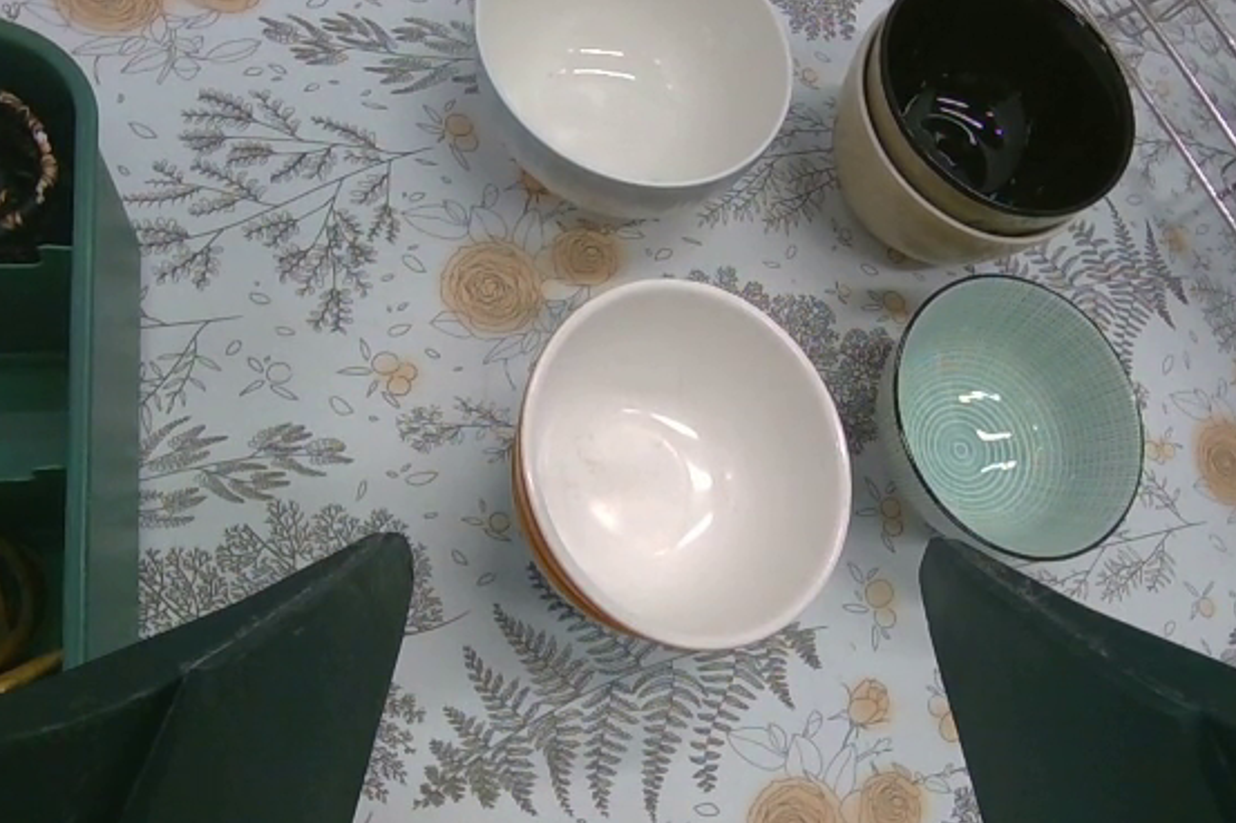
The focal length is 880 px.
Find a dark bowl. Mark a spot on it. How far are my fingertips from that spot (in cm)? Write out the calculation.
Where the fingertips would meet: at (665, 557), depth ≈ 14.9 cm
Dark bowl: at (1006, 90), depth ≈ 37.7 cm
Ahead = object depth - fingertip depth = 37.7 - 14.9 = 22.8 cm
Right of the fingertips ≈ 14.6 cm
Down from the fingertips ≈ -17.4 cm
Straight-line distance = √(ahead² + right² + down²) = √(22.8² + 14.6² + (-17.4)²) = 32.2 cm
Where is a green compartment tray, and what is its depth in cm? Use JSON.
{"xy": [36, 481], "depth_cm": 22.1}
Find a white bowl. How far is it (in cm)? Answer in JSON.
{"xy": [638, 68], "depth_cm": 35.9}
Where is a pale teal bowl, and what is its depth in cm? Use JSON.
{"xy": [1011, 421], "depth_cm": 37.0}
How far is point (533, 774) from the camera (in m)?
0.302
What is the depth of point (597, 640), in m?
0.320
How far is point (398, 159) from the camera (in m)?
0.343
